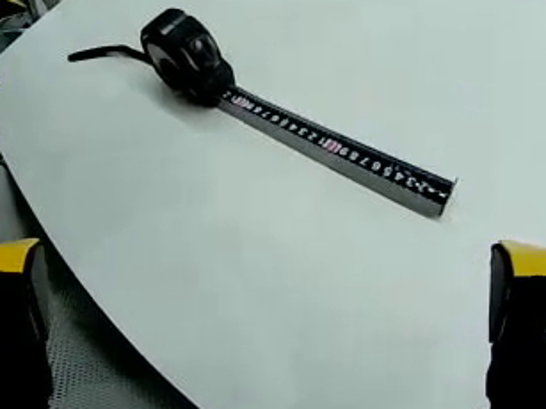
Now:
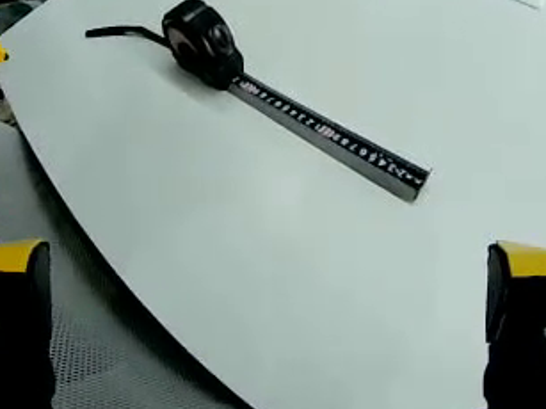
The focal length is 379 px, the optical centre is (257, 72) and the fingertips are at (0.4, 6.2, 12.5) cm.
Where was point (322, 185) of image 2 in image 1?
[331, 205]
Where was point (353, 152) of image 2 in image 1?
[364, 166]
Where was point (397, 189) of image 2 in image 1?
[419, 205]
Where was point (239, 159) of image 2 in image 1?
[233, 180]
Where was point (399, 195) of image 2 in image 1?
[421, 212]
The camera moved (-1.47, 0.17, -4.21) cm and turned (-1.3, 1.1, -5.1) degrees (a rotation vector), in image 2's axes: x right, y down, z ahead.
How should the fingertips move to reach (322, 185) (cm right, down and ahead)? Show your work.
Match in image 1: (331, 205)
Lens distortion: too large to triangulate
Depth by eye ≈ 31.4 cm
Right of the camera ≈ 5.6 cm
Down from the camera ≈ 9.8 cm
From the fingertips = (right, down, depth) - fingertips = (5.6, 9.8, 31.4) - (0.4, 6.2, 12.5) = (5.2, 3.6, 18.9) cm
If I closed now, would that point be between the fingertips? no
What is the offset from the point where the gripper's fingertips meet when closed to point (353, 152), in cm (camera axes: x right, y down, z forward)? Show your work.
Match in image 1: (364, 166)
Lens distortion: too large to triangulate
Depth by eye ≈ 31.8 cm
Right of the camera ≈ 8.3 cm
Down from the camera ≈ 6.9 cm
From the fingertips = (right, down, depth) - fingertips = (8.3, 6.9, 31.8) - (0.4, 6.2, 12.5) = (7.9, 0.7, 19.3) cm
If I closed now, would that point be between the fingertips? no
